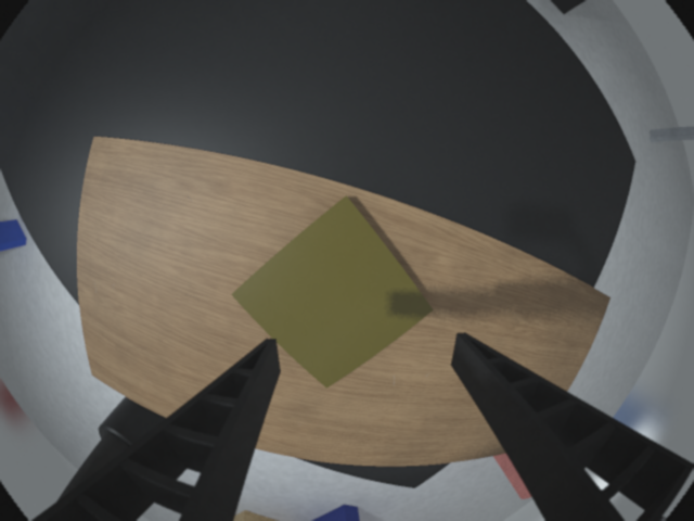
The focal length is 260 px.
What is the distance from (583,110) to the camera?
0.524ft

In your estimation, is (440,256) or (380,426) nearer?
(440,256)

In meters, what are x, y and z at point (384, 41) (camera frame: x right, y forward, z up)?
(0.028, 0.140, 0.163)

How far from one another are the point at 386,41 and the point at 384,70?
0.093ft

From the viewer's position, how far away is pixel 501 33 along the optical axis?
0.459 feet

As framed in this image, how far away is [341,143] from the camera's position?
15.4 centimetres

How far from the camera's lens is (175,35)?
11.9 centimetres

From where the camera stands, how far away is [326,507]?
1215 millimetres

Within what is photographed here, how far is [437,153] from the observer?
6.31 inches

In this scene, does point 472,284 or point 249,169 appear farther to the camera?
point 472,284

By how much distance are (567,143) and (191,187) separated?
13.03 inches

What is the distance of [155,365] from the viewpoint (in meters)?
0.171

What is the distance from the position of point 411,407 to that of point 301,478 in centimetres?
150.6

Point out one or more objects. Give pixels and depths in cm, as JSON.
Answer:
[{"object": "tile", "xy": [333, 295], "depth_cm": 16.3}]

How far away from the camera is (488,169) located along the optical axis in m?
0.165

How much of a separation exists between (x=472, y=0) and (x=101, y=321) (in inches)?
18.51

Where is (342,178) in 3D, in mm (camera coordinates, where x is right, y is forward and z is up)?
(-3, 159, 53)
